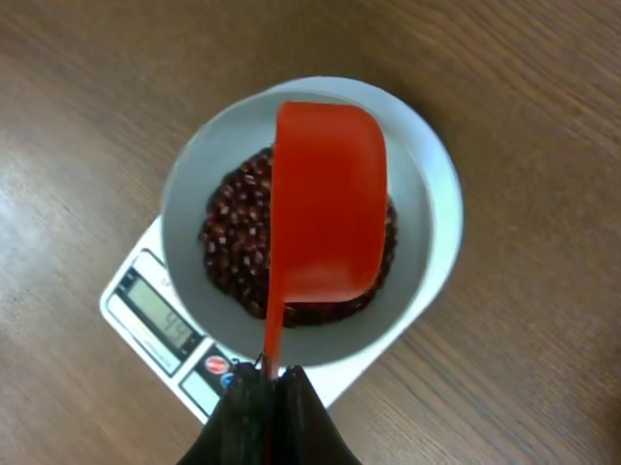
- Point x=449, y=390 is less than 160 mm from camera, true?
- no
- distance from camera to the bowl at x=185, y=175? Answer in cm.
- That's 19.4 cm.
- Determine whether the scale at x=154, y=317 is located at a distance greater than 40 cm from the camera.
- no
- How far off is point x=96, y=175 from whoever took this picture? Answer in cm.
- Its depth is about 29.2 cm.
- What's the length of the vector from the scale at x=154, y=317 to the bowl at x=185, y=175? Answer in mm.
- Around 115 mm, point to point.
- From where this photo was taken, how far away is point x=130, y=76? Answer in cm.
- 28.8 cm or so.
